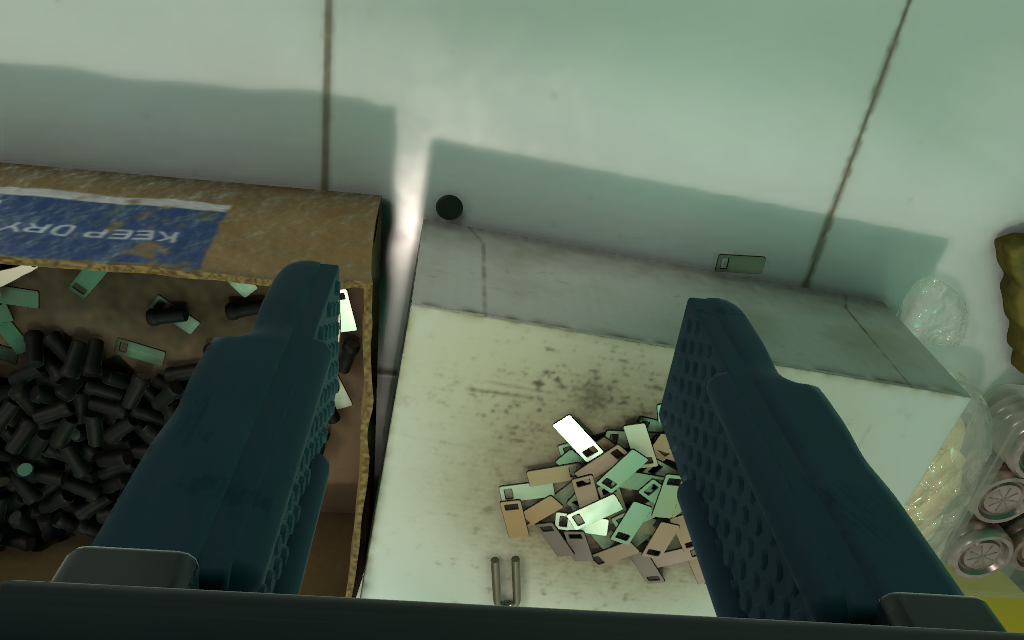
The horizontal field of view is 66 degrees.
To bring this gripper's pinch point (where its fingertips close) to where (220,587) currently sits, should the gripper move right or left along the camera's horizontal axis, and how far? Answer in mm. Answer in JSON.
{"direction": "left", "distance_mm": 29}

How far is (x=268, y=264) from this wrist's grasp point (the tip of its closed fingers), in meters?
0.242

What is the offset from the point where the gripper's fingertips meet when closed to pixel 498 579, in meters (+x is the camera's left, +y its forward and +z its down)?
(0.007, 0.310, 0.148)

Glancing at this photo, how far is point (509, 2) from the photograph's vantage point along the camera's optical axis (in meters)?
0.406

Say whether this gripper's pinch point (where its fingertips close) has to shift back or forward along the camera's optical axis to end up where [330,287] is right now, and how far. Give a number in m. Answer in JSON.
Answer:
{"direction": "back", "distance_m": 0.018}

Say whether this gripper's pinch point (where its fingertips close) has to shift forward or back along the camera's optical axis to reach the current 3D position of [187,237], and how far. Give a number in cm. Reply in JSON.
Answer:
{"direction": "forward", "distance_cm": 22.7}

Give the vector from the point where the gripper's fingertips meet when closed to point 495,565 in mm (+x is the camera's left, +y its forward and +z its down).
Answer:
(9, 303, 138)

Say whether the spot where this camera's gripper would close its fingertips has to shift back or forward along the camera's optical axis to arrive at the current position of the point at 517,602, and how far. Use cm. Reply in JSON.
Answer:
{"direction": "forward", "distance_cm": 31.9}

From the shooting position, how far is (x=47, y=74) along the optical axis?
0.414 m

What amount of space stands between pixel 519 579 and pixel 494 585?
15 mm

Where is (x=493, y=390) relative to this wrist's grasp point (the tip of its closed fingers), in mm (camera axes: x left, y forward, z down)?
(9, 246, 31)

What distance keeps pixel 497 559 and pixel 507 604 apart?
0.038 metres

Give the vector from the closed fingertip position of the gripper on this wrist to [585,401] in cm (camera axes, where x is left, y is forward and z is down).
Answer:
(-3.9, 25.2, 3.7)

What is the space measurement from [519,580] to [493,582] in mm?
15

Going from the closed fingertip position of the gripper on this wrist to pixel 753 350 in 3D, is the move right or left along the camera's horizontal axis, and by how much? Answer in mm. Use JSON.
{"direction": "right", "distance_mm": 41}

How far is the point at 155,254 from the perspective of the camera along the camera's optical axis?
36.2 cm

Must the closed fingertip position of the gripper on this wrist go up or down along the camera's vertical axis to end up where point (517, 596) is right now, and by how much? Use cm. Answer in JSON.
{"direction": "down", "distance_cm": 16.1}

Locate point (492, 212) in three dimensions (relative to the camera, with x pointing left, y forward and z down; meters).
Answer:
(0.012, 0.464, -0.063)

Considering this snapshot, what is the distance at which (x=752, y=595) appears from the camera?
0.110 m

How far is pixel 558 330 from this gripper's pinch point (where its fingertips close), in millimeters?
231
